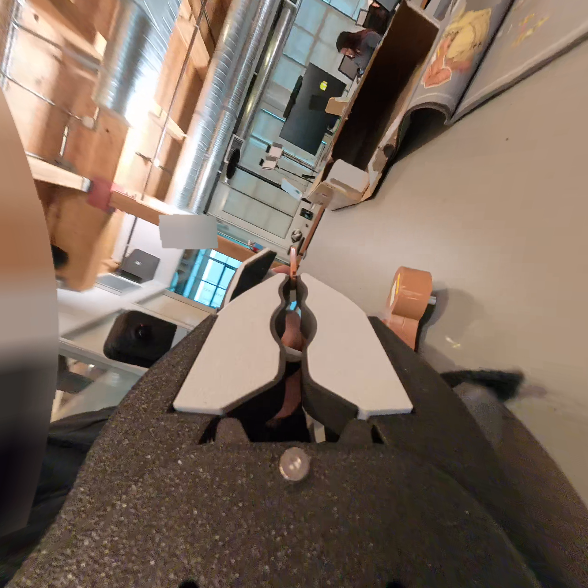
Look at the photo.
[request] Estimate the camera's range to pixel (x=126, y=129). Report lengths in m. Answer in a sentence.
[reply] Pixel (x=126, y=129) sits 2.70 meters from the camera.
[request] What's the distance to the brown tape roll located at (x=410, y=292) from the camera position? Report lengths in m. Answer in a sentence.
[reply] The z-distance from the camera to the brown tape roll located at (x=410, y=292) is 0.14 meters.
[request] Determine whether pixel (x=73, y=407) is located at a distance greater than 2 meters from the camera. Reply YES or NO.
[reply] YES.
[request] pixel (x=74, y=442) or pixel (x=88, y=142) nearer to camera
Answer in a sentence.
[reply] Between pixel (x=74, y=442) and pixel (x=88, y=142), the lens is nearest to pixel (x=74, y=442).
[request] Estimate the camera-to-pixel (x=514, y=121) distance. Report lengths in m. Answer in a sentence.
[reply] The distance between the lens and pixel (x=514, y=121) is 0.15 meters.
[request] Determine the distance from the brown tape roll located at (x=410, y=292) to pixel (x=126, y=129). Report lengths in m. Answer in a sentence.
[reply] Between the brown tape roll located at (x=410, y=292) and pixel (x=126, y=129), the distance is 3.67 meters.
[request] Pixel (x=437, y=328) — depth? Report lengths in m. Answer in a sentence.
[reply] The camera sees pixel (x=437, y=328) at a depth of 0.14 meters.
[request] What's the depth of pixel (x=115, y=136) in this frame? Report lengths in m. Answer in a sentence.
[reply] Seen from the camera, pixel (x=115, y=136) lies at a depth of 2.72 meters.
